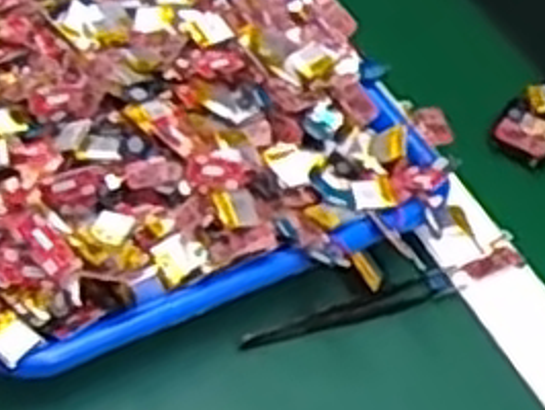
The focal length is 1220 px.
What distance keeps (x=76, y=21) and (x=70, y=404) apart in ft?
0.652

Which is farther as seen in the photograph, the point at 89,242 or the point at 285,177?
the point at 285,177

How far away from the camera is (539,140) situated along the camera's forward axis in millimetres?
664

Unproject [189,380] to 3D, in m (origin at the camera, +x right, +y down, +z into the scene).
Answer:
(-0.038, 0.081, 0.567)

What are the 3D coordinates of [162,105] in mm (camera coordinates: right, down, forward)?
(-53, -48, 589)

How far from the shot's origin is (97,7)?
646mm

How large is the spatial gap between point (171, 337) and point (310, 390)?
0.071 m

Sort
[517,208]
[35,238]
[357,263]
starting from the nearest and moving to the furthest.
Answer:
[35,238] < [357,263] < [517,208]

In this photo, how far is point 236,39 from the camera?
0.625 meters

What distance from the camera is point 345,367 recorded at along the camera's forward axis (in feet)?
1.902

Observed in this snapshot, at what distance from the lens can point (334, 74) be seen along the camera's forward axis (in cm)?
62.9

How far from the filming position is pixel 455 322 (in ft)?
1.927

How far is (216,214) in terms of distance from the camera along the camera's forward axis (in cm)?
55.4

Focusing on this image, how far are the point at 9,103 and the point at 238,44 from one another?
0.395 feet

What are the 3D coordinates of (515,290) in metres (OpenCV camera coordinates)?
(0.119, 0.042, 0.602)

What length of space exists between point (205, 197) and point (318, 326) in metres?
0.083

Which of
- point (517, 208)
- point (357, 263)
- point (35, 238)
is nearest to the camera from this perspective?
point (35, 238)

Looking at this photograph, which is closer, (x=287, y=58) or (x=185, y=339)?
(x=185, y=339)

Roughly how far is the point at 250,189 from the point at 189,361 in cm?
8.5

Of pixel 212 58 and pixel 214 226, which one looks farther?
pixel 212 58

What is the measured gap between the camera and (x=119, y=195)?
559 millimetres

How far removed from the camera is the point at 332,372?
1.899 ft

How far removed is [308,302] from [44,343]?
0.126 m
